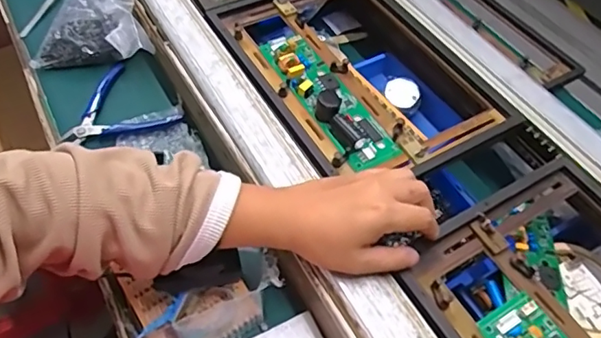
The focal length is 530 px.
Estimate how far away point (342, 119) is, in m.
0.522
